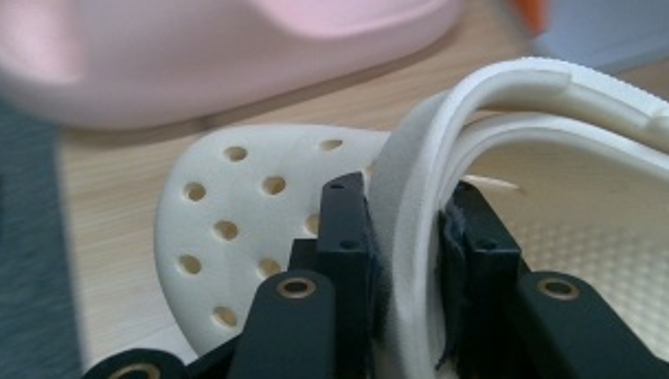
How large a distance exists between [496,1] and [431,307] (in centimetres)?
25.9

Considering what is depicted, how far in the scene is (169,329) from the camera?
0.666 ft

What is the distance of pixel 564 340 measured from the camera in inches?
2.37

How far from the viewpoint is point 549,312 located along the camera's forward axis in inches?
2.62

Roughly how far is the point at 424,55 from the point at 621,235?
0.17 metres

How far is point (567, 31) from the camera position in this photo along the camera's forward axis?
272 millimetres

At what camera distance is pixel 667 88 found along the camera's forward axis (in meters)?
0.26

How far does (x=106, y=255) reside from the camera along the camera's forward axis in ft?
0.72

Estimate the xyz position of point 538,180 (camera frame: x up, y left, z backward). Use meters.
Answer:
(0.003, -0.059, -0.136)

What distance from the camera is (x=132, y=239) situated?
223mm

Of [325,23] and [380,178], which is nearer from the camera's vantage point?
[380,178]

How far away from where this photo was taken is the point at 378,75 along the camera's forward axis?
0.27 metres

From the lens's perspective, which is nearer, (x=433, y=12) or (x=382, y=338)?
(x=382, y=338)

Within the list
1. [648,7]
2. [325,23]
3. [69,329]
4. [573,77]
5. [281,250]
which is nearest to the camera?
[573,77]

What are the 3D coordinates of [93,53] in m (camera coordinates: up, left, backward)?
(0.061, 0.108, -0.218)

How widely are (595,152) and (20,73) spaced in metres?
0.24

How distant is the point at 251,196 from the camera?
0.525ft

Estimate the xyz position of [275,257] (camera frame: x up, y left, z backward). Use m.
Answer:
(-0.021, 0.018, -0.149)

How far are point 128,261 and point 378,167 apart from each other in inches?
6.07

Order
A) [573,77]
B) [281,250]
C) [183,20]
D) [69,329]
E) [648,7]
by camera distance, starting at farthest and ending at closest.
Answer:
[69,329]
[648,7]
[183,20]
[281,250]
[573,77]

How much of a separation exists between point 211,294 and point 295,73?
0.14 meters

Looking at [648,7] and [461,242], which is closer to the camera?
[461,242]

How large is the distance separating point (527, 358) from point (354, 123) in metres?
0.19
